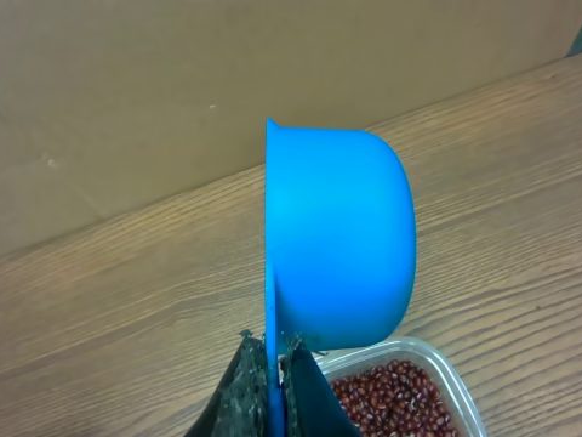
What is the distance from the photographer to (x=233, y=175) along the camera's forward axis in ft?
1.712

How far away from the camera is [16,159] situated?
1.364ft

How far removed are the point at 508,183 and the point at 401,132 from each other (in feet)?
0.461

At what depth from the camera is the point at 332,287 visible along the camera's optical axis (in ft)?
0.317

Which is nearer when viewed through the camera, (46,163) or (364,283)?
(364,283)

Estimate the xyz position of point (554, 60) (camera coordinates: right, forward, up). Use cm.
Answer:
(35.4, 52.8, 21.2)

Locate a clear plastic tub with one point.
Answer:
[455, 380]

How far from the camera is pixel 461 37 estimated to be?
1.487ft

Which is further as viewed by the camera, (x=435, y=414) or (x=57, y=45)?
(x=57, y=45)

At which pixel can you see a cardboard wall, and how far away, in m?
(143, 97), 0.402 m

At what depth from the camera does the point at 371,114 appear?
1.679ft

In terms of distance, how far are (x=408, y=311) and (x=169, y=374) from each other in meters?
0.249

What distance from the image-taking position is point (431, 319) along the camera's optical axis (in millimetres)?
381

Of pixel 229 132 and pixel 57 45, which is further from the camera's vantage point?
pixel 229 132

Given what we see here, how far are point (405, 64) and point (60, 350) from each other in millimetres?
513

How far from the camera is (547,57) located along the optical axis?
0.521m

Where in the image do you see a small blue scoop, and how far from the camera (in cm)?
(342, 231), 9.7 cm

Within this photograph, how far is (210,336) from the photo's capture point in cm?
41.1

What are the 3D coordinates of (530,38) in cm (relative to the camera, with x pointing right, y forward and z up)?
(29.5, 48.5, 22.2)

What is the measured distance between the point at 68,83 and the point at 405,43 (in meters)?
0.354
